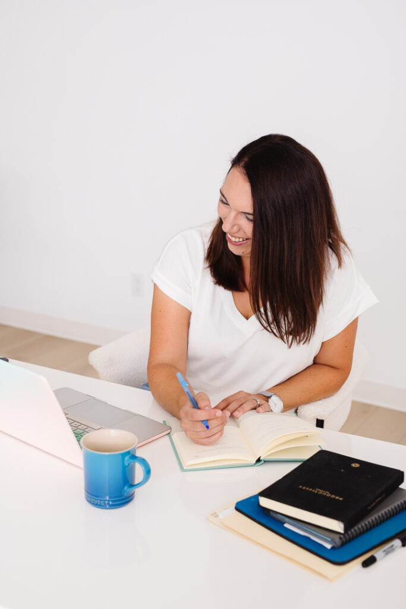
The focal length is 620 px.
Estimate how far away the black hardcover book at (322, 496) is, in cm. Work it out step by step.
Opposite edges: (258, 501), (403, 472)
True span ~ 21.6 cm
Apparent span = sqrt((403 - 258)**2 + (501 - 472)**2) = 148 px
Distance = focal length * true span / apparent span = 620 * 21.6 / 148 = 90.5 cm
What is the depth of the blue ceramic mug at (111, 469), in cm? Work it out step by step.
Opposite edges: (115, 429), (115, 508)
True span ~ 11.7 cm
Apparent span = 508 - 429 = 79 px
Distance = focal length * true span / apparent span = 620 * 11.7 / 79 = 91.8 cm
